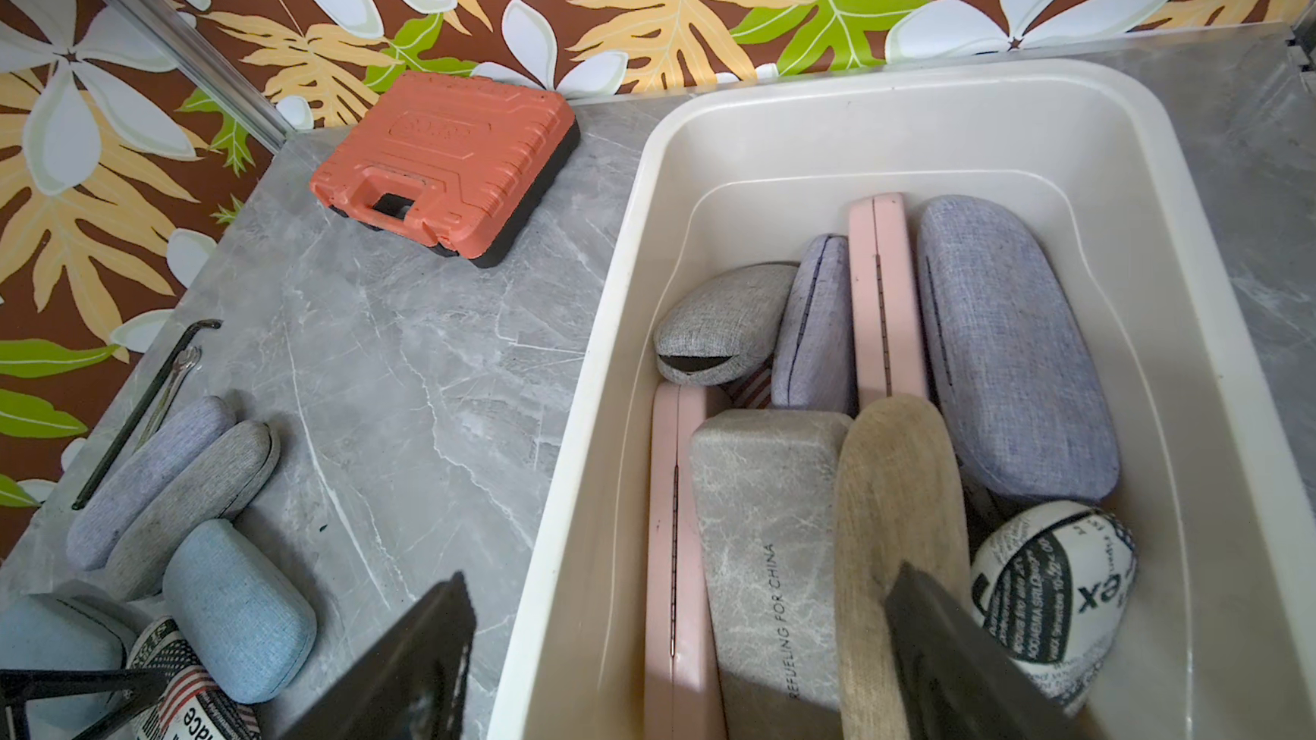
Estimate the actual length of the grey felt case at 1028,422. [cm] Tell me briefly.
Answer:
14.9 centimeters, roughly.
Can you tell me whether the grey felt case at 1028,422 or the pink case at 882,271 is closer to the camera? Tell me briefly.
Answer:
Closer: the grey felt case
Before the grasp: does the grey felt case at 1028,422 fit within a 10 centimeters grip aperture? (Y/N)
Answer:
Y
